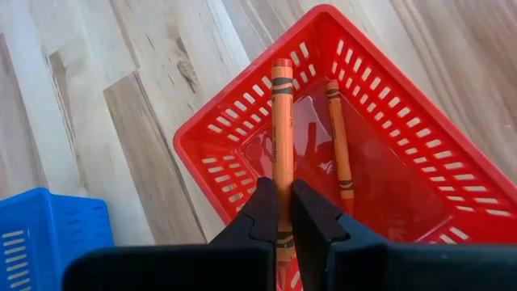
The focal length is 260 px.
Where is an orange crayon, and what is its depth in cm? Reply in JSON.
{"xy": [283, 65], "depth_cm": 10.4}
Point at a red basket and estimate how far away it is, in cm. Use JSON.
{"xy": [435, 195], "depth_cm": 16.1}
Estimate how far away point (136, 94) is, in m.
0.224
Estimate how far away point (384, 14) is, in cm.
17.8
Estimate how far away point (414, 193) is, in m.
0.164
